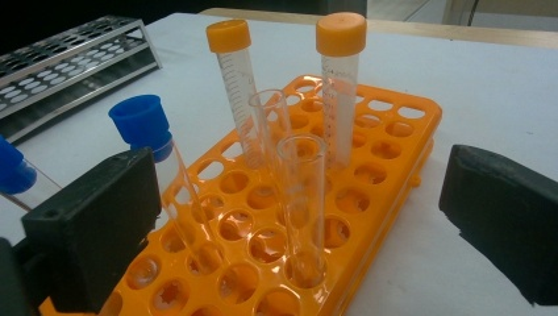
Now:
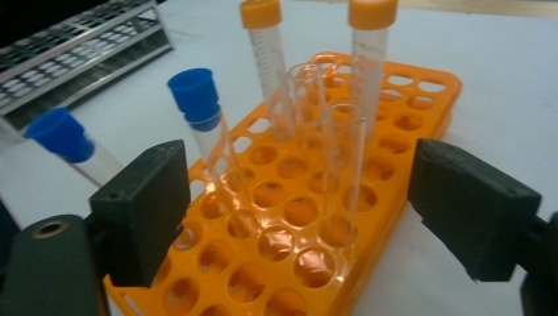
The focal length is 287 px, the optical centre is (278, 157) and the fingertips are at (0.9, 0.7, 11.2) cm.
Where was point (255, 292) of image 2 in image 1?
out of view
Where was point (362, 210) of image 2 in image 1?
[333, 245]
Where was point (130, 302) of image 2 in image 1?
out of view
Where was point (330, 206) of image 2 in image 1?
[297, 242]
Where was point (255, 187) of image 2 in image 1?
[223, 217]
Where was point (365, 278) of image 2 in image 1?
out of view
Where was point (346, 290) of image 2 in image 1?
out of view
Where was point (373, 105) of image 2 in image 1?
[347, 133]
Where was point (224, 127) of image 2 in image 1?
[179, 156]
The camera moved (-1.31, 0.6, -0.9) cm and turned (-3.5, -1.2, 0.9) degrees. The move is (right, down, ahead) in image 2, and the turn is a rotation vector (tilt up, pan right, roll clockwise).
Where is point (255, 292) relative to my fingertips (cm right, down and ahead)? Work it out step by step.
In image 1: out of view, so can't triangulate
Estimated depth ≈ 13.4 cm
Right of the camera = (x - centre x) · depth / focal length = (255 - 278) · 13.4 / 287 = -1.1 cm
Down from the camera = (y - centre y) · depth / focal length = (292 - 157) · 13.4 / 287 = 6.3 cm
From the fingertips = (right, down, depth) - fingertips = (-1.1, 6.3, 13.4) - (0.9, 0.7, 11.2) = (-2.0, 5.6, 2.2) cm
Between the fingers? no
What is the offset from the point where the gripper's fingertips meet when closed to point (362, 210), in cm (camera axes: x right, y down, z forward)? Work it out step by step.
In image 1: (333, 245)
Lens distortion: small
Without the rotation = (333, 245) rotated by (3.5, 1.2, -0.9) degrees = (340, 226)
Disparity in x = 340 - 362 = -22 px
Pixels from centre = 340 - 278 = 62 px
Depth = (focal length · move right - pixels from centre · move ahead) / disparity = (287 · (-1.31) - 62 · (-0.9)) / (-22) = (-375.97 - (-55.8)) / (-22) = -320.17 / (-22) = 14.6 cm
Right of the camera = (x - centre x) · depth / focal length = (362 - 278) · 14.6 / 287 = 4.3 cm
Down from the camera = (y - centre y) · depth / focal length = (210 - 157) · 14.6 / 287 = 2.7 cm
From the fingertips = (right, down, depth) - fingertips = (4.3, 2.7, 14.6) - (0.9, 0.7, 11.2) = (3.4, 2.0, 3.4) cm
Between the fingers? no
